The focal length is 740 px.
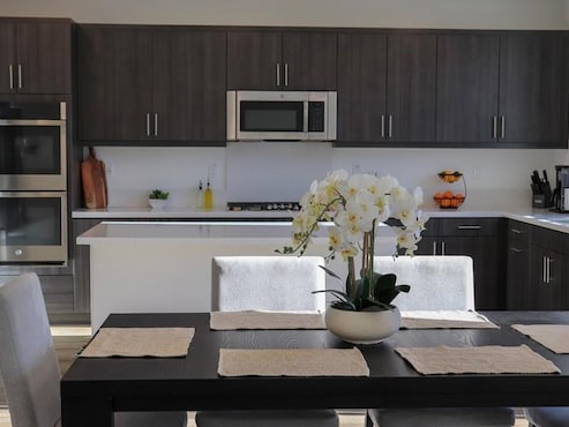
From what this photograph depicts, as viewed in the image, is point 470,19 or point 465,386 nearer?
point 465,386

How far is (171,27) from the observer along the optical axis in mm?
5654

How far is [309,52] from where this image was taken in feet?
18.7

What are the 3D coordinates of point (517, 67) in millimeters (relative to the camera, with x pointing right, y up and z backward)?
(1827, 1144, -5797)

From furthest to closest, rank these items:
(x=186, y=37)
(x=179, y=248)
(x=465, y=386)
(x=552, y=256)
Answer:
(x=186, y=37), (x=552, y=256), (x=179, y=248), (x=465, y=386)

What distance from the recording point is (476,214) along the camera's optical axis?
5.58m

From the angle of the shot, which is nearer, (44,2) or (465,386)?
(465,386)

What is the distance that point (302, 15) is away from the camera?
19.6 feet

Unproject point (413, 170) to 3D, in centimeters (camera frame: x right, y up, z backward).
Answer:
(107, 36, -614)

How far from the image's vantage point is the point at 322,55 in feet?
18.8

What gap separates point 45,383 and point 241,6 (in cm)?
433

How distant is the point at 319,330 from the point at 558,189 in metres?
4.02

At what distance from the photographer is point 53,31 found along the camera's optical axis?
5.42 m

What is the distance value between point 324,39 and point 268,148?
0.97 meters

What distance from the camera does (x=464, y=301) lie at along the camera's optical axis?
9.25 feet

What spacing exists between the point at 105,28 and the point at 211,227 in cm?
252

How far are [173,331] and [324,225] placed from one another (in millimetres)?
1697

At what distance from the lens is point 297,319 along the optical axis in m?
2.46

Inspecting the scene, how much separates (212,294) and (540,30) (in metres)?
4.18

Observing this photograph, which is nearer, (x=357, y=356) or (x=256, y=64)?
(x=357, y=356)

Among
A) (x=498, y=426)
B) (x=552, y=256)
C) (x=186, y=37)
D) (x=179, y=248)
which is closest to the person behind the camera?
(x=498, y=426)

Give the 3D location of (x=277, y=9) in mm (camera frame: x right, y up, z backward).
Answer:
(-56, 1641, -5963)

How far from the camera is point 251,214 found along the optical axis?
220 inches
